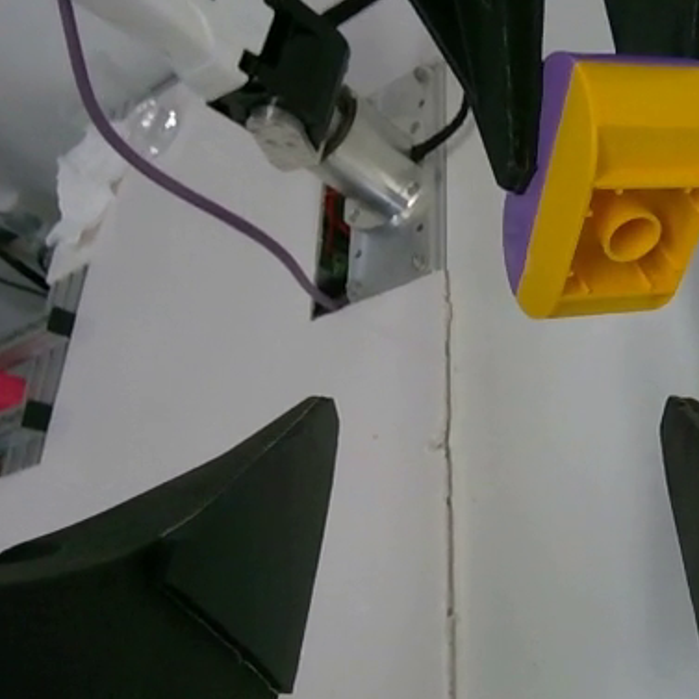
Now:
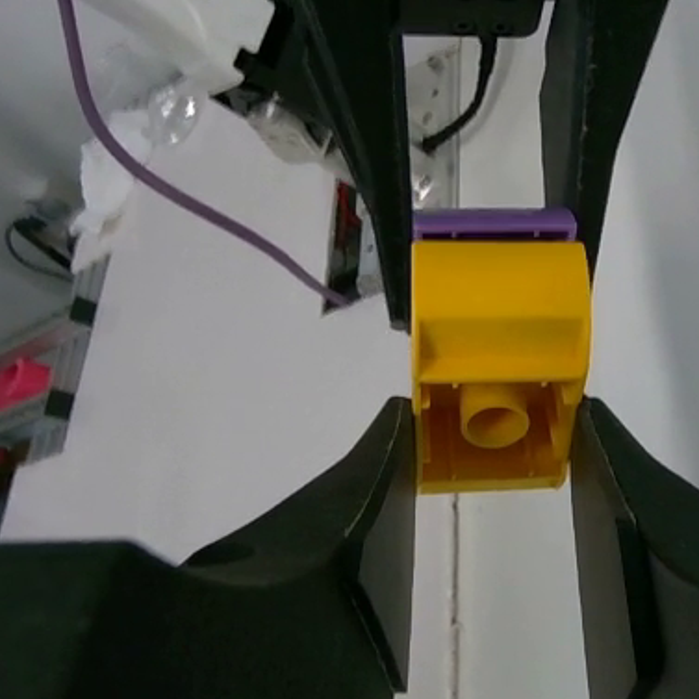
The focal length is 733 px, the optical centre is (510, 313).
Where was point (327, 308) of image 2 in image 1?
[316, 313]
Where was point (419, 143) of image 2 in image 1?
[409, 150]
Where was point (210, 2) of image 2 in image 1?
[215, 5]
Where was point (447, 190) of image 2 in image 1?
[435, 195]
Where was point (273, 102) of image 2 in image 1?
[272, 105]
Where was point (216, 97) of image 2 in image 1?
[211, 103]
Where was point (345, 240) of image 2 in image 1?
[332, 248]
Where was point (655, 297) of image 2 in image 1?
hidden
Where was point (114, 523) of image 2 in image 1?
hidden
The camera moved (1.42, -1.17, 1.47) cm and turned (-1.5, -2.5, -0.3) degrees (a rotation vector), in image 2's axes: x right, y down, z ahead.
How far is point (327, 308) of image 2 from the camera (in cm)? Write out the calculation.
Match in image 1: (316, 313)
Lens distortion: small
Without the rotation = (316, 313) rotated by (1.5, 2.5, 0.3) degrees = (350, 293)
Disparity in x = 350 - 327 = 23 px
Pixels from centre = 350 - 510 = -160 px
Depth = (focal length · move right - pixels from centre · move ahead) / disparity = (733 · 1.42 - (-160) · 1.47) / 23 = (1040.86 - (-235.2)) / 23 = 1276.06 / 23 = 55.5 cm
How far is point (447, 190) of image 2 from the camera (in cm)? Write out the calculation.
Match in image 1: (435, 195)
Lens distortion: small
Without the rotation = (435, 195) rotated by (1.5, 2.5, 0.3) degrees = (468, 175)
Disparity in x = 468 - 447 = 21 px
Pixels from centre = 468 - 510 = -42 px
Depth = (focal length · move right - pixels from centre · move ahead) / disparity = (733 · 1.42 - (-42) · 1.47) / 21 = (1040.86 - (-61.74)) / 21 = 1102.6 / 21 = 52.5 cm
